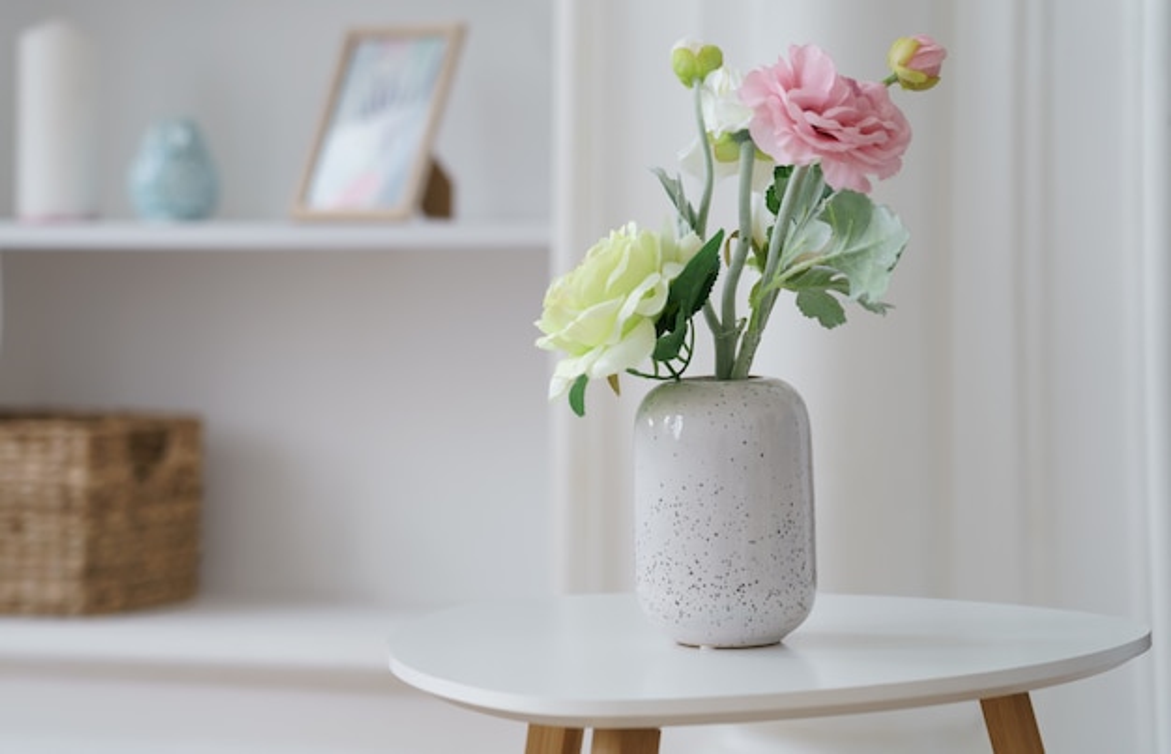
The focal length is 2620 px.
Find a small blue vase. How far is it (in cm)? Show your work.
Location: (173, 174)
Edges: (173, 120), (174, 219)
Apparent size = √((174 − 173)² + (219 − 120)²) = 99 px
Real size ≈ 9.3 cm
Distance = focal length × real size ÷ apparent size = 2620 × 9.3 ÷ 99 = 246.1 cm
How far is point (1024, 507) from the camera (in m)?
2.071
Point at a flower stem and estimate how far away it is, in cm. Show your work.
Location: (736, 266)
Edges: (722, 378), (751, 139)
Apparent size = √((751 − 722)² + (378 − 139)²) = 241 px
Real size ≈ 15.3 cm
Distance = focal length × real size ÷ apparent size = 2620 × 15.3 ÷ 241 = 166.3 cm
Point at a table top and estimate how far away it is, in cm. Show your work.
Location: (745, 683)
Edges: (391, 667), (1149, 644)
Apparent size = √((1149 − 391)² + (667 − 644)²) = 758 px
Real size ≈ 45.6 cm
Distance = focal length × real size ÷ apparent size = 2620 × 45.6 ÷ 758 = 157.6 cm
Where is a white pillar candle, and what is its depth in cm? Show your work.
Location: (55, 124)
Edges: (55, 21), (57, 219)
Apparent size = √((57 − 55)² + (219 − 21)²) = 198 px
Real size ≈ 18.9 cm
Distance = focal length × real size ÷ apparent size = 2620 × 18.9 ÷ 198 = 250.1 cm
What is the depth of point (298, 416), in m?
2.592
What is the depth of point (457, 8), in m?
2.573
